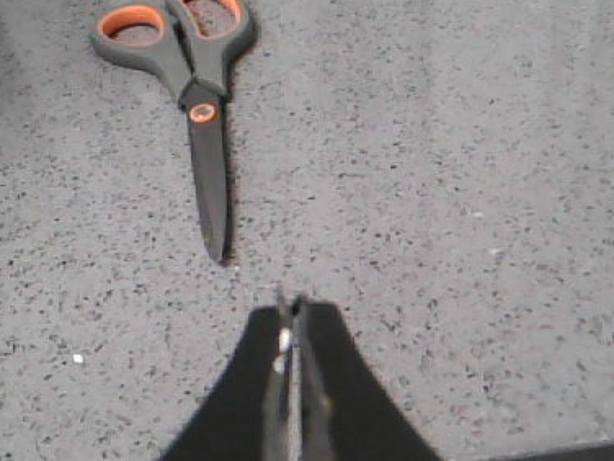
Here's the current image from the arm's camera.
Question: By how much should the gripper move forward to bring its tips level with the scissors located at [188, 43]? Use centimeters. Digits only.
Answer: 29.0

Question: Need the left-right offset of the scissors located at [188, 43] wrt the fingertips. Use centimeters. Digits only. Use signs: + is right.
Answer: -4.9

